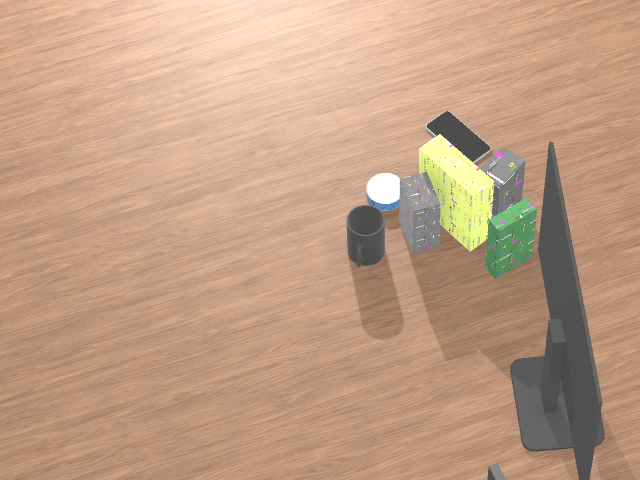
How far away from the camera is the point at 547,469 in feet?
13.543

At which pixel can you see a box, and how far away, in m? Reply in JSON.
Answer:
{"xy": [510, 238], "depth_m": 4.305}

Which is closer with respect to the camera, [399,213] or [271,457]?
[271,457]

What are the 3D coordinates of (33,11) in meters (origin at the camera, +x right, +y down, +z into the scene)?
(-0.685, -0.546, 4.878)

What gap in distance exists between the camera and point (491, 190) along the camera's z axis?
4.315 m

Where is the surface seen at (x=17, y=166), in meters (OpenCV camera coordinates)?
(-0.683, -0.166, 4.611)

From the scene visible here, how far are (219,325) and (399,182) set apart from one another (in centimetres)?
49.2

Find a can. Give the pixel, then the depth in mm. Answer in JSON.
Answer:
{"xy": [383, 191], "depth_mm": 4498}

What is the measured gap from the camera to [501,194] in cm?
438.8

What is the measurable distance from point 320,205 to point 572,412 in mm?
847

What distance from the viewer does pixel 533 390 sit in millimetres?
4224

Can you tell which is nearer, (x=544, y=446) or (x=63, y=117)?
(x=544, y=446)

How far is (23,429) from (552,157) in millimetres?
1226

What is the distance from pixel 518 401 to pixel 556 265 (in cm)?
34.6

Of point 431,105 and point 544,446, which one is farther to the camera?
point 431,105

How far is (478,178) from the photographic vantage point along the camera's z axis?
4.299 metres

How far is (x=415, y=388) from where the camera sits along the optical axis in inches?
167.17

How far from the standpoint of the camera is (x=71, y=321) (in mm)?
4366

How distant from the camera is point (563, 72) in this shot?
4.724 metres
